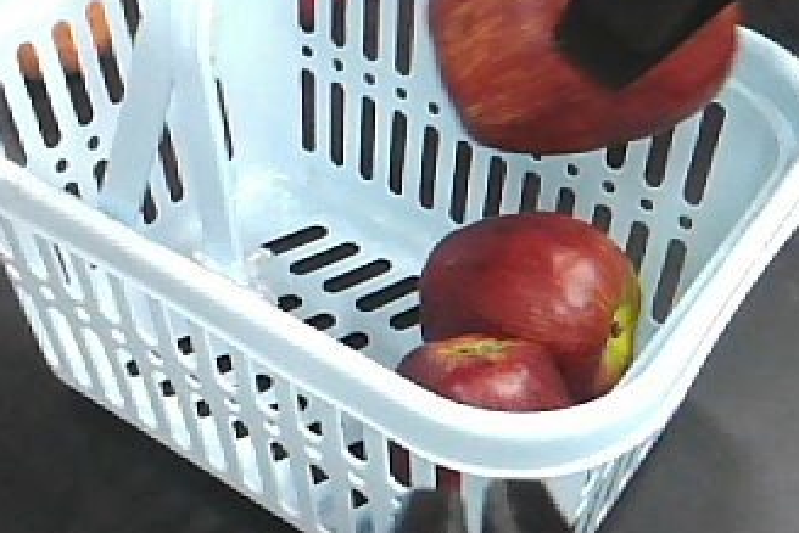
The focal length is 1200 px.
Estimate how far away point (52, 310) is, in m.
0.418
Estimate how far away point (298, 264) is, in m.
0.532
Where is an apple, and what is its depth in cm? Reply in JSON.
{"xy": [542, 278], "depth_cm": 42.8}
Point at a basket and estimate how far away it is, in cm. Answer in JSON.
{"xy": [218, 195], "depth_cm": 30.2}
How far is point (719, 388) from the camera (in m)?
0.493
